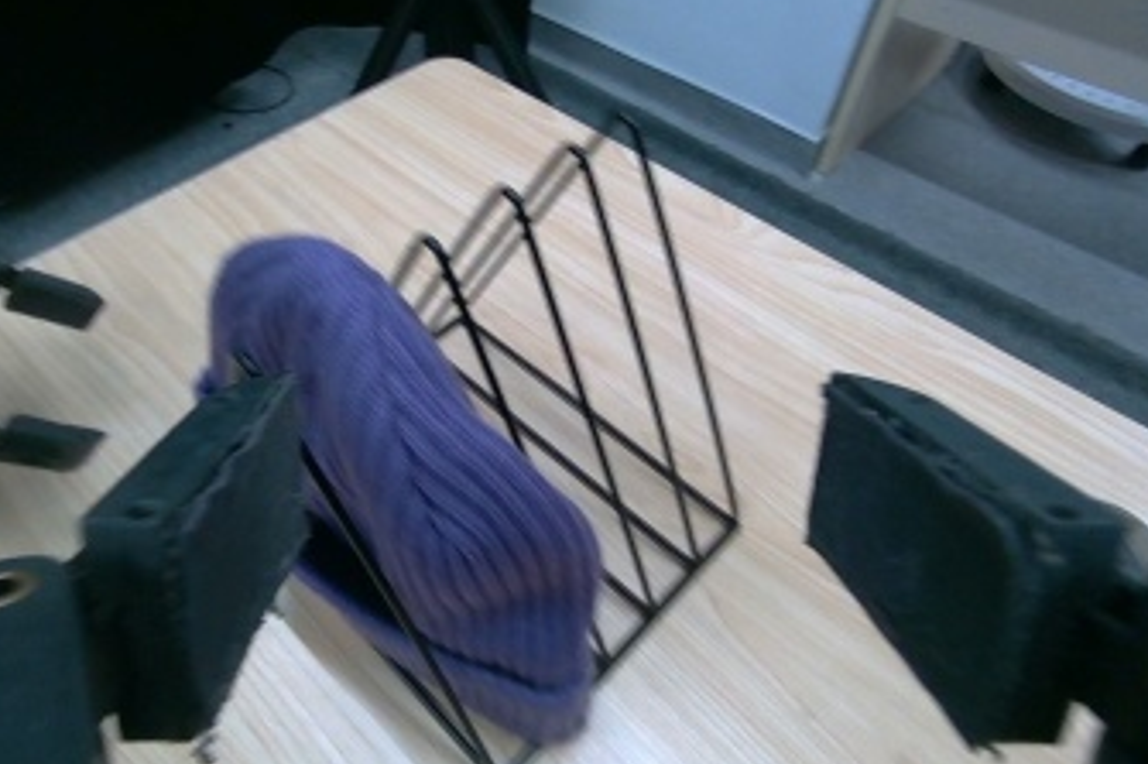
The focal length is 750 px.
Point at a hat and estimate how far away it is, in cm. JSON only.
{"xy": [402, 457], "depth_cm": 19.4}
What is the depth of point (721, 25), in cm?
141.9
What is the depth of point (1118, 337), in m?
1.186
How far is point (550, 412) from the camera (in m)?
0.392
